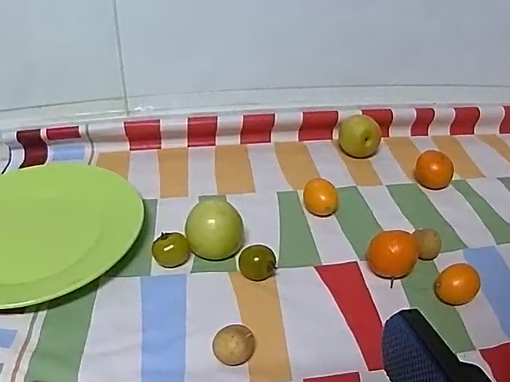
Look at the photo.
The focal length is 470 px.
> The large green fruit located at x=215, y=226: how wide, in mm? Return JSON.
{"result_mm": 47}
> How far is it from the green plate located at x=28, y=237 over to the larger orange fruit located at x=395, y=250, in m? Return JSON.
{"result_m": 0.320}
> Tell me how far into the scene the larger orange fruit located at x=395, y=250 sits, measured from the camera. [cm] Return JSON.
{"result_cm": 33.2}
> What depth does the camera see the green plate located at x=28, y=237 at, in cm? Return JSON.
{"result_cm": 42.3}
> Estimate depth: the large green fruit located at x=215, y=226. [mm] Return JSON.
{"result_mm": 372}
